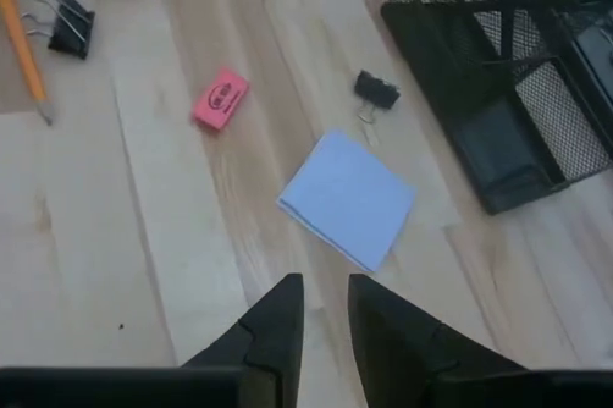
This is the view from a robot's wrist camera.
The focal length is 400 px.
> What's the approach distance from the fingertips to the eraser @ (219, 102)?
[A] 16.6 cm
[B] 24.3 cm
A
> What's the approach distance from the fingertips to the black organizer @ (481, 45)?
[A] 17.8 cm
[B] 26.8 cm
B
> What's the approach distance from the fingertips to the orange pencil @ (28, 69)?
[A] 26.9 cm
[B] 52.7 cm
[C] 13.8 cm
C
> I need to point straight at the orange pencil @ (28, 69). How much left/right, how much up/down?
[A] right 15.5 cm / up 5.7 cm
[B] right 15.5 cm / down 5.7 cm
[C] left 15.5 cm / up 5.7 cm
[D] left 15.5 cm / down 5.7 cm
C
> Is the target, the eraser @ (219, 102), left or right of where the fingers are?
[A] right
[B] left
B
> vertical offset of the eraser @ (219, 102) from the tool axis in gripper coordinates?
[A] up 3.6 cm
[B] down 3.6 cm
A
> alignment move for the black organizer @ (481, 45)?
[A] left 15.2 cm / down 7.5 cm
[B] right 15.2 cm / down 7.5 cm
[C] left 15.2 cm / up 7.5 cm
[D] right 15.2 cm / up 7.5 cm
D
